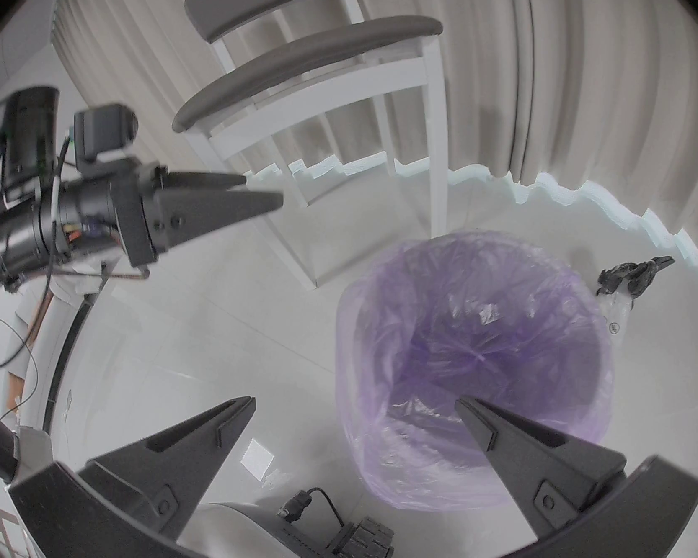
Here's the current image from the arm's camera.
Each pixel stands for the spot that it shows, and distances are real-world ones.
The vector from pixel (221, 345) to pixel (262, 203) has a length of 543 millimeters.
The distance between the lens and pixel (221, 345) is 519 millimeters.
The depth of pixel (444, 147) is 311 millimeters.
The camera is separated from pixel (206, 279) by 707 millimeters.
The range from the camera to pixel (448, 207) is 569 millimeters.
